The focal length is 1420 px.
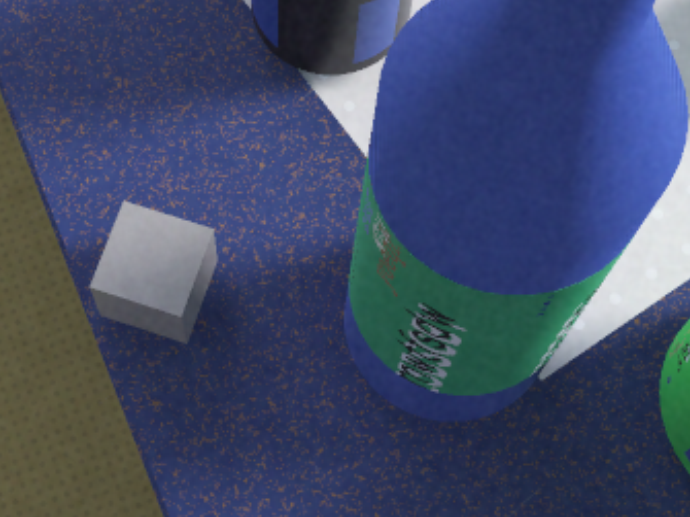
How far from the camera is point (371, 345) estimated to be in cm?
48.2

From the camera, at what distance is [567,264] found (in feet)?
1.179

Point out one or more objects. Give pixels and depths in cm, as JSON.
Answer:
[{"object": "cube", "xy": [155, 272], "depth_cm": 49.8}, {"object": "bottle", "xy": [534, 104], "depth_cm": 31.2}]

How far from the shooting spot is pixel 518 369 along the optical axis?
18.16 inches

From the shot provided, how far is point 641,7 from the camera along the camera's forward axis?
0.287 meters

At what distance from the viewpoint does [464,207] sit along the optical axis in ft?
1.117

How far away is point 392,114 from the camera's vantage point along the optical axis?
348mm

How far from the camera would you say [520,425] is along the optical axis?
0.522m
